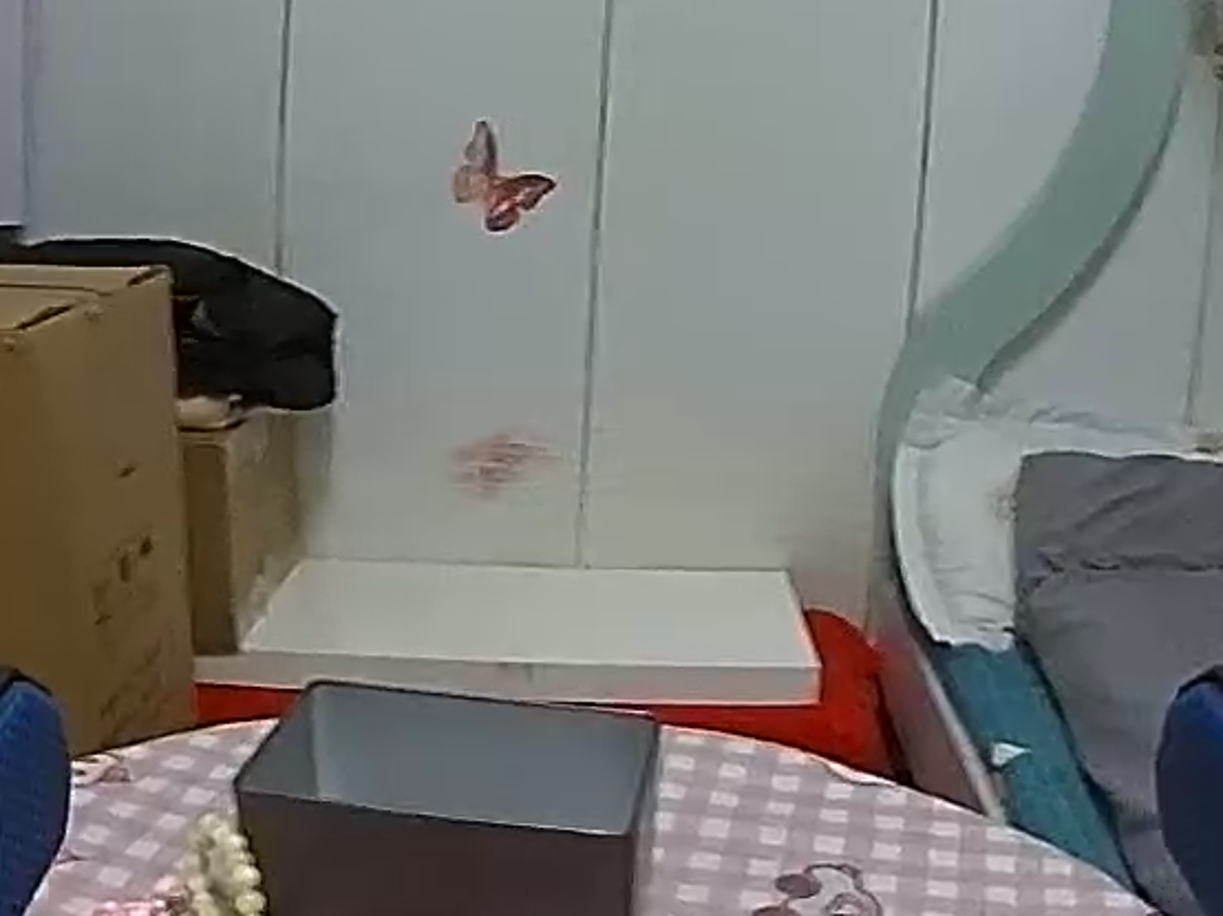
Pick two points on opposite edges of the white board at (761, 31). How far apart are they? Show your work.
Real span ≈ 38.6 cm
Endpoints: (614, 23), (927, 41)
Span in the image = √((927 − 614)² + (41 − 23)²) = 314 px
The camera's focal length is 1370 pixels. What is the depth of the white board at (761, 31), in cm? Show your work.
Distance = focal length × real span ÷ span in the image = 1370 × 38.6 ÷ 314 = 168.4 cm
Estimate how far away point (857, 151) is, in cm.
165.9
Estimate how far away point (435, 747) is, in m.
0.529
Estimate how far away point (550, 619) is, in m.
1.570
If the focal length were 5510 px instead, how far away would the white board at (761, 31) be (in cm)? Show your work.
Distance = focal length × real span ÷ span in the image = 5510 × 38.6 ÷ 314 = 677.3 cm
